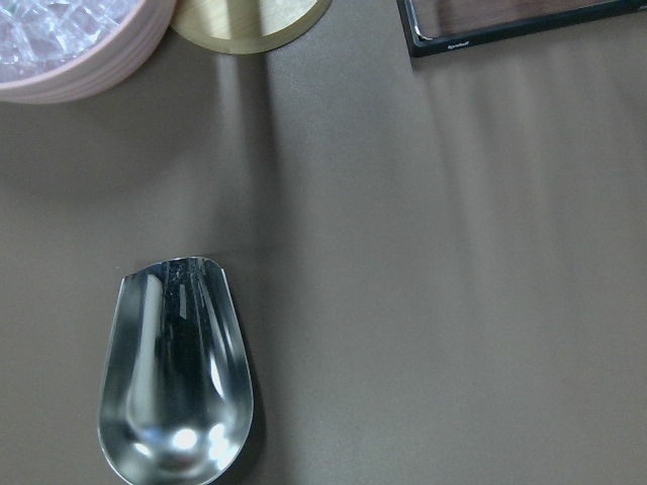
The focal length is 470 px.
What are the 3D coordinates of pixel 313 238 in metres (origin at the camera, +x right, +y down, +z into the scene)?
(-0.008, -0.001, 0.337)

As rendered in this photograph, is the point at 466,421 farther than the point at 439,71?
No

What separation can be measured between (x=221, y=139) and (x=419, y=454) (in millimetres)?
263

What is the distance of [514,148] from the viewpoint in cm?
34.1

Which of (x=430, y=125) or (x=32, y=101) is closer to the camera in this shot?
(x=32, y=101)

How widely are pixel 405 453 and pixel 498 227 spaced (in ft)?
0.562

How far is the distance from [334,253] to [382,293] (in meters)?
0.045

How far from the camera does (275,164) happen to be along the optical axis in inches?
13.45

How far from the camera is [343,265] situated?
335mm

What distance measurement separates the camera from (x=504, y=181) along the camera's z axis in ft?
1.112

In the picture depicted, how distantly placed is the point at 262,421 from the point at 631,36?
39.1 cm

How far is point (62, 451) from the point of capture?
1.064 ft

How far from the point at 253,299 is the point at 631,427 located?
0.279 meters

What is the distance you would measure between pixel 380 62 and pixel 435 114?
5.7cm

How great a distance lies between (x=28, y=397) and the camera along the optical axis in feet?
1.077

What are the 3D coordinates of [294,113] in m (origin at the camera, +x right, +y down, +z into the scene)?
(-0.022, -0.094, 0.345)

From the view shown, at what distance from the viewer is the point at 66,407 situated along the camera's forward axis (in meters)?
0.327

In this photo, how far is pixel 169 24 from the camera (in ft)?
1.134

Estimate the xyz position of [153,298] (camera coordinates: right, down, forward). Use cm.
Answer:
(-11.5, 3.9, 31.4)

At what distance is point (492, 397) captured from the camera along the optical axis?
1.068 ft
